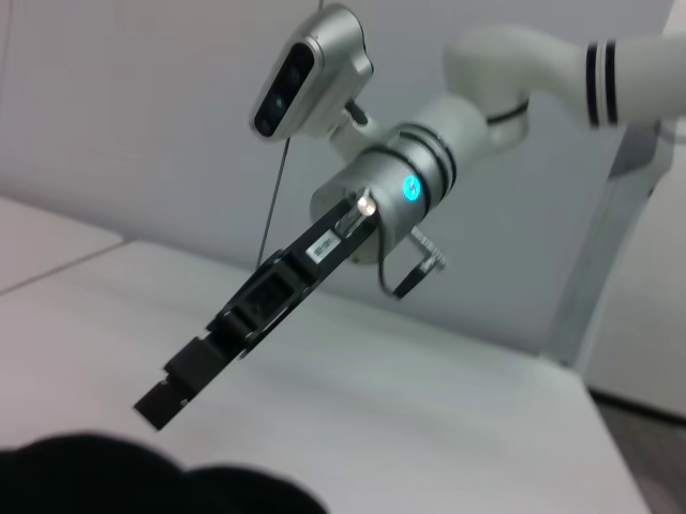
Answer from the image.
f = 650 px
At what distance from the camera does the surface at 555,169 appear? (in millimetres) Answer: It's roughly 789 millimetres from the lens.
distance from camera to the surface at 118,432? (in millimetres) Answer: 444 millimetres, roughly.
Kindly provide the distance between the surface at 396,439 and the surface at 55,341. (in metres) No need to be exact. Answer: Around 0.29 metres.
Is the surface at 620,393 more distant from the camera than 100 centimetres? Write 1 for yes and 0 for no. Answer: 1
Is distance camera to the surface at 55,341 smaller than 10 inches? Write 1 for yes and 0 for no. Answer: 0
